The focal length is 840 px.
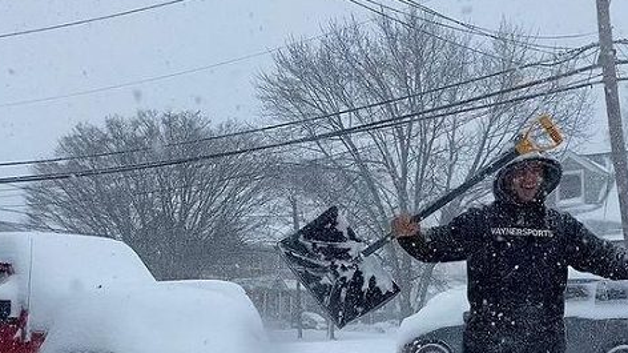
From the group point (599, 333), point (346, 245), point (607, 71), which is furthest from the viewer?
point (607, 71)

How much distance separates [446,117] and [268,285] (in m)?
15.6

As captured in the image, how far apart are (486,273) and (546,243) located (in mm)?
314

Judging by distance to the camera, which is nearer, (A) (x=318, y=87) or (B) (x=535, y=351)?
(B) (x=535, y=351)

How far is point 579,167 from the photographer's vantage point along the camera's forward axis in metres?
27.9

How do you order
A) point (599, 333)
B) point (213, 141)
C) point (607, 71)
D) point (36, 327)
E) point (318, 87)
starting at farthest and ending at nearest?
point (213, 141), point (318, 87), point (607, 71), point (599, 333), point (36, 327)

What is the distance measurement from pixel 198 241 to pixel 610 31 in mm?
17721

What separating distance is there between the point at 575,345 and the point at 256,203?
20.5 meters

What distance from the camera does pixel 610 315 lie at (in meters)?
9.43

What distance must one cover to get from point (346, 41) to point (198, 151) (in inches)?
287

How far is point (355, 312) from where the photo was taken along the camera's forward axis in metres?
4.78

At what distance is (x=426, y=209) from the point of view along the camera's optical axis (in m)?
4.82

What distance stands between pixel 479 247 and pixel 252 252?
2727cm

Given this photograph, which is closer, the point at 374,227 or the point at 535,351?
the point at 535,351

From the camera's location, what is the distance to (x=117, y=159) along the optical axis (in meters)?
29.7

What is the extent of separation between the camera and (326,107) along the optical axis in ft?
78.0

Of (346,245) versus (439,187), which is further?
(439,187)

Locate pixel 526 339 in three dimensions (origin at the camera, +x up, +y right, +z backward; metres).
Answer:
(-0.74, 0.96, -3.81)

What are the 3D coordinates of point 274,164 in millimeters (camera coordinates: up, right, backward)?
(383, -1255, -26899)

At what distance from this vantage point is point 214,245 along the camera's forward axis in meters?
29.5

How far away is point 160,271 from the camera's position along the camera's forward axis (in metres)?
29.0

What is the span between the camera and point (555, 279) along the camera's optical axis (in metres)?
3.94

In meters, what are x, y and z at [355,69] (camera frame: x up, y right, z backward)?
(2.96, 1.17, -23.43)
